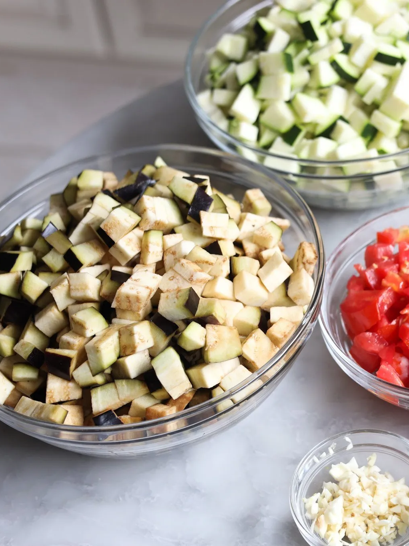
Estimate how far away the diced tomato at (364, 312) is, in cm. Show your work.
Endpoints: (341, 304), (392, 303)
Actual size ≈ 3.4 cm
Size in pixels = √((392 − 341)² + (304 − 303)²) = 51 px
Focal length ≈ 1250 px
Depth = focal length × actual size ÷ size in pixels = 1250 × 3.4 ÷ 51 = 83.3 cm
